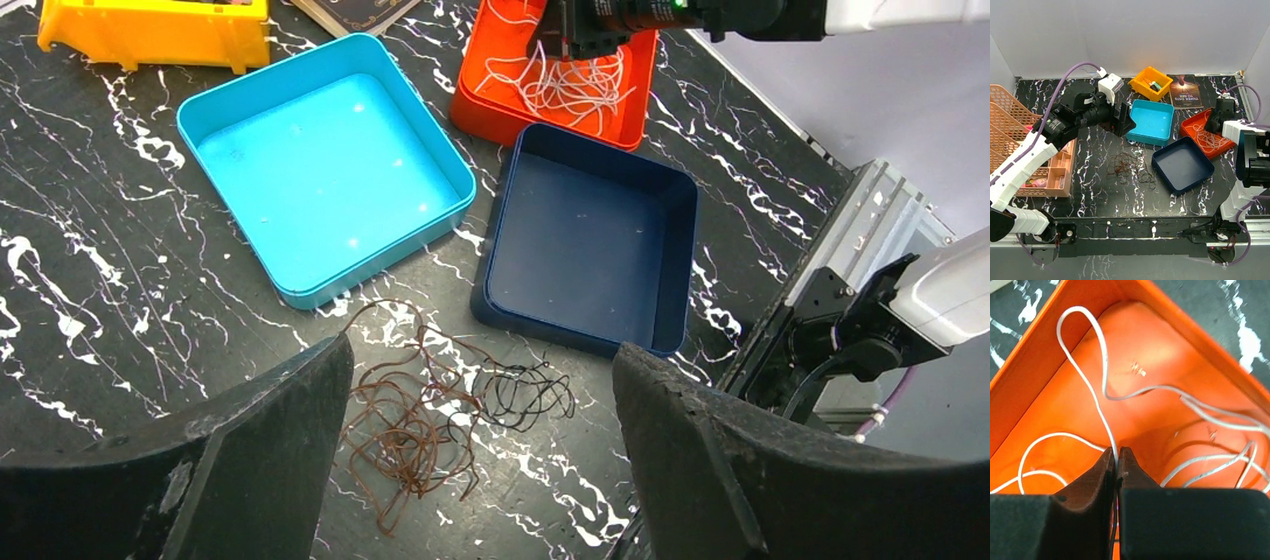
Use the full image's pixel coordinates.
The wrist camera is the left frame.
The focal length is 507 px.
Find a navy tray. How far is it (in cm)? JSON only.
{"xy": [584, 245], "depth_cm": 50.1}
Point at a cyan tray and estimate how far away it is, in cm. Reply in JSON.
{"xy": [327, 163], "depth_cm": 46.1}
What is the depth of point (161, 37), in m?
0.413
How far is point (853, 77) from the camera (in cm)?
57.5
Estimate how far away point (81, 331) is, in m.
0.383
